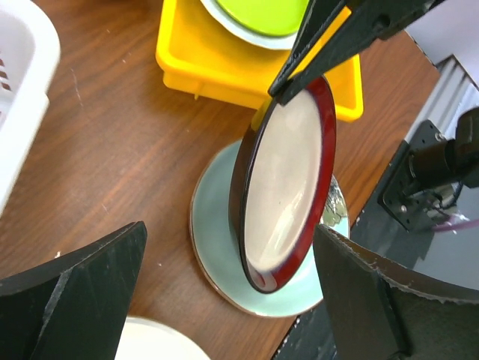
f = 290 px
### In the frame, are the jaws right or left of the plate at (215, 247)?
right

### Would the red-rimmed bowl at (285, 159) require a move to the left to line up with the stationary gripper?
yes

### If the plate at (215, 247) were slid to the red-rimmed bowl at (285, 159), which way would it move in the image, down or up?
up

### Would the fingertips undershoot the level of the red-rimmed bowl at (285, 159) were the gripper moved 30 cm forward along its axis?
no

